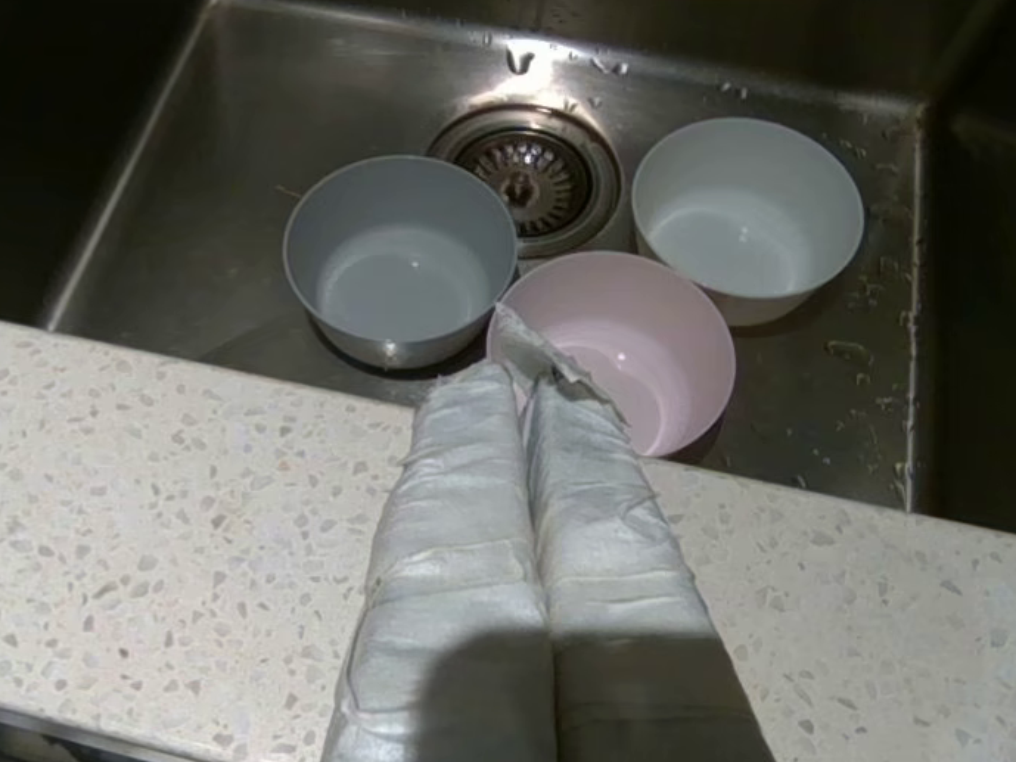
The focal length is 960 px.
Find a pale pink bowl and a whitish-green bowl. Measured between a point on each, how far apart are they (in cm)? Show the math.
Pale pink bowl: pixel (628, 341), depth ≈ 48.8 cm
Whitish-green bowl: pixel (745, 214), depth ≈ 53.5 cm
Difference in the image plane ≈ 10.9 cm
Depth difference = 53.5 − 48.8 = 4.7 cm
Straight-line distance = √(difference in the image plane² + depth difference²) = √(10.9² + 4.7²) = 11.9 cm
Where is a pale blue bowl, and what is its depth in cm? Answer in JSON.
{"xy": [400, 257], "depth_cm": 53.0}
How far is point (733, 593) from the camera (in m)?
0.215
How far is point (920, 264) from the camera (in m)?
0.521
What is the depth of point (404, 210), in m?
0.526
